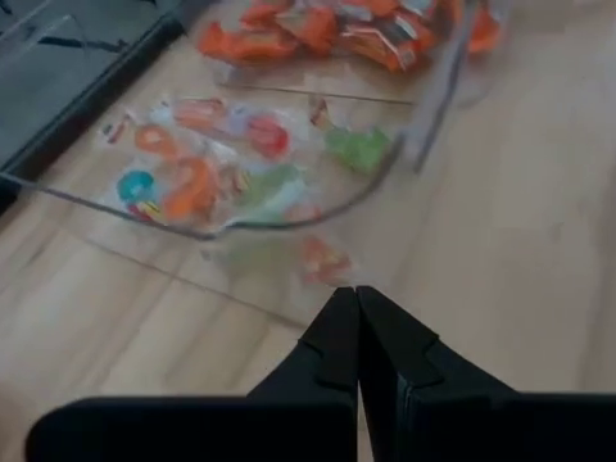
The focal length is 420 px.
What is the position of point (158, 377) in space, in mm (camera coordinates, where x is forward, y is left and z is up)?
(211, 76, -75)

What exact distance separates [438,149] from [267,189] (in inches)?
4.31

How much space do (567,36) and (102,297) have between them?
0.355 m

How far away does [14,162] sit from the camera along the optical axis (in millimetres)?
329

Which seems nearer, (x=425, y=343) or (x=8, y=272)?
(x=425, y=343)

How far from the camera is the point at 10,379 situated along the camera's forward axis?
9.10 inches

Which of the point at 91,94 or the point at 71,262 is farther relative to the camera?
the point at 91,94

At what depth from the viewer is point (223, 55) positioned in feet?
1.114

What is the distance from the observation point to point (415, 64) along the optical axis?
1.004ft

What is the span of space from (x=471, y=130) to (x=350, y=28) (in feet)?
0.407

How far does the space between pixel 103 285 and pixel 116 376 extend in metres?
0.063

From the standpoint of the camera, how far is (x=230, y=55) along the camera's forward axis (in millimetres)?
338

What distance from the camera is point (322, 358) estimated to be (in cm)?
6.7

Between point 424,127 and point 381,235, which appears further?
point 424,127

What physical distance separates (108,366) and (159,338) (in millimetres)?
31

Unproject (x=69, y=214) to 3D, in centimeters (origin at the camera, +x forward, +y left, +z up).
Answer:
(30.2, 17.3, 1.2)

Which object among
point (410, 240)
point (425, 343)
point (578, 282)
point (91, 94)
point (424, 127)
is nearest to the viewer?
point (425, 343)

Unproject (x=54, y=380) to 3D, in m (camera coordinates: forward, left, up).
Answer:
(0.224, 0.138, -0.081)

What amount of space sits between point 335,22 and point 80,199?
236mm

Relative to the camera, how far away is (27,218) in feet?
1.020

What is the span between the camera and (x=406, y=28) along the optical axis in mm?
292

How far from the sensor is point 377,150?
0.874 feet

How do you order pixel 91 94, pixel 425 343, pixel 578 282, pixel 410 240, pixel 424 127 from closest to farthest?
pixel 425 343, pixel 578 282, pixel 410 240, pixel 424 127, pixel 91 94
